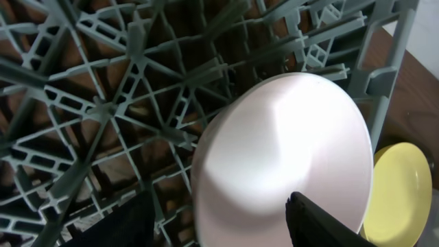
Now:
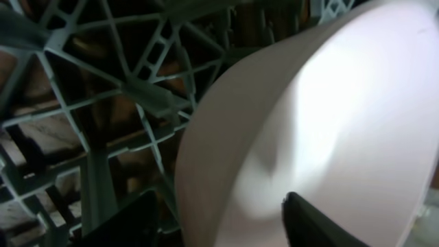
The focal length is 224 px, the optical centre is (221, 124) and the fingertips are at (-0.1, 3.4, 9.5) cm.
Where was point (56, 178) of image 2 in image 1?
[121, 198]
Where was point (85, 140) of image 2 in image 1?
[138, 172]
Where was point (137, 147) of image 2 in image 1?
[171, 174]
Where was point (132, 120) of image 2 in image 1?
[166, 156]
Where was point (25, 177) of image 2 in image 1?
[102, 199]
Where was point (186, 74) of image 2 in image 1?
[202, 119]
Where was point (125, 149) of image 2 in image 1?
[163, 177]
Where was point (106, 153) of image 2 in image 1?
[151, 180]
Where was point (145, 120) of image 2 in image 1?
[176, 154]
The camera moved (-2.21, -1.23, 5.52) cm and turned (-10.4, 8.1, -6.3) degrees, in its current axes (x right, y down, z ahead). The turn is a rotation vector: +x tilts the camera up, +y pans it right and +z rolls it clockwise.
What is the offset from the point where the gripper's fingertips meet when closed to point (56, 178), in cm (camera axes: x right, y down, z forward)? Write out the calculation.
In image 1: (121, 198)
Lens distortion: small
Corrected for the turn = (121, 198) rotated by (10.4, -8.1, 6.3) degrees = (79, 146)
Shift in y = 146 − 178 = -32 px
Pixels from centre = 146 − 124 = 22 px
Depth = (focal length × move down − pixels from centre × move ahead) / shift = (224 × (-1.23) − 22 × 5.52) / (-32) = (-275.52 − 121.44) / (-32) = -396.96 / (-32) = 12.4 cm
Right of the camera ≈ -9.3 cm
Down from the camera ≈ 3.1 cm
From the fingertips = (right, down, depth) − fingertips = (-9.3, 3.1, 12.4) − (-0.1, 3.4, 9.5) = (-9.2, -0.3, 2.9) cm
Between the fingers? no
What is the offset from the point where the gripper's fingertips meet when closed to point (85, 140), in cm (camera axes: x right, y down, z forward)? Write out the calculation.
In image 1: (138, 172)
Lens distortion: small
Corrected for the turn = (138, 172) rotated by (10.4, -8.1, 6.3) degrees = (99, 121)
Shift in y = 121 − 140 = -19 px
Pixels from centre = 121 − 124 = -3 px
Depth = (focal length × move down − pixels from centre × move ahead) / shift = (224 × (-1.23) − (-3) × 5.52) / (-19) = (-275.52 − (-16.56)) / (-19) = -258.96 / (-19) = 13.6 cm
Right of the camera = (x − centre x) × depth / focal length = (85 − 221) × 13.6 / 224 = -8.3 cm
Down from the camera = (y − centre y) × depth / focal length = (140 − 124) × 13.6 / 224 = 1.0 cm
From the fingertips = (right, down, depth) − fingertips = (-8.3, 1.0, 13.6) − (-0.1, 3.4, 9.5) = (-8.2, -2.4, 4.1) cm
Between the fingers? no
